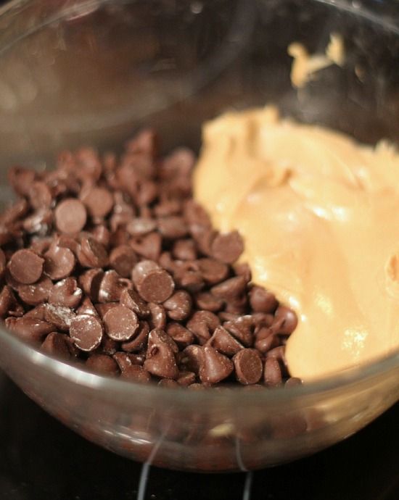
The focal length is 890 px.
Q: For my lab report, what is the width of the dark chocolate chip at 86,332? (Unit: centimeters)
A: 1.0 cm
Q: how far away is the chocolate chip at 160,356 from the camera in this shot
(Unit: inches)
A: 9.6 in
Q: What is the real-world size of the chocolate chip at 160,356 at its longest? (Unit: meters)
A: 0.013 m
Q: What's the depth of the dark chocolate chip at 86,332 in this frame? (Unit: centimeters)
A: 24.6 cm
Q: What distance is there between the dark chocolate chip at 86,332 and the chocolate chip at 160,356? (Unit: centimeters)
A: 2.2 cm
